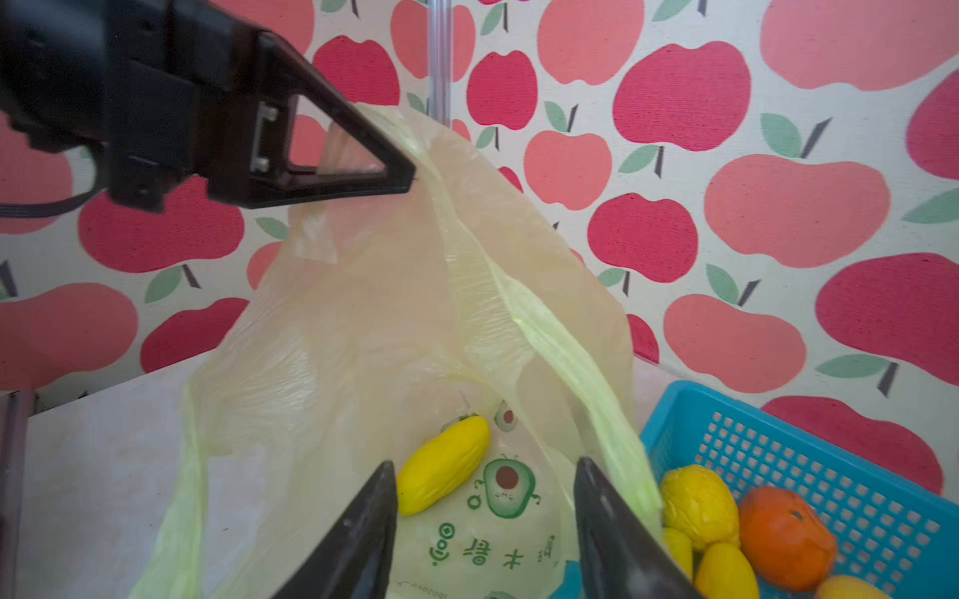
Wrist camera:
- the basket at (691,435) vs the long yellow fruit at (441,466) closer to fingers: The long yellow fruit
